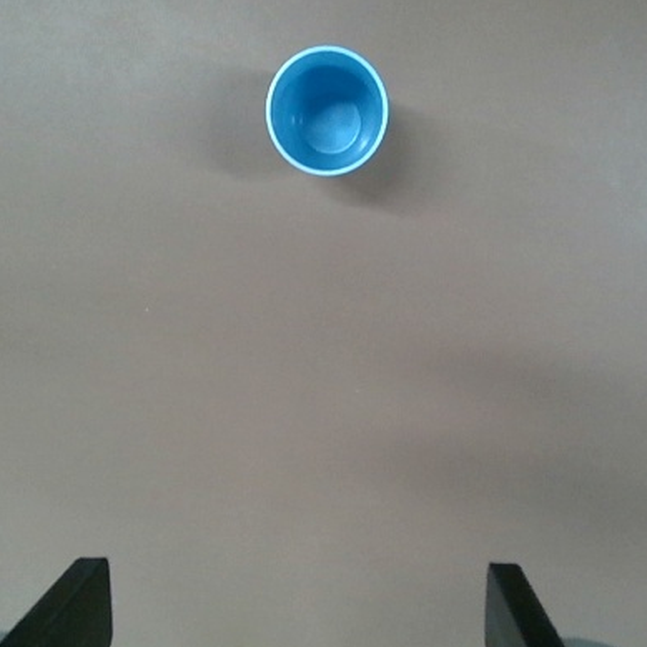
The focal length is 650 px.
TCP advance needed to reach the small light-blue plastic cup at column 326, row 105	14.3 in
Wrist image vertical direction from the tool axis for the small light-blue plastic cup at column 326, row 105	up
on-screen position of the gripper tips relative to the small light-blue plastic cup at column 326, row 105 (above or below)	below
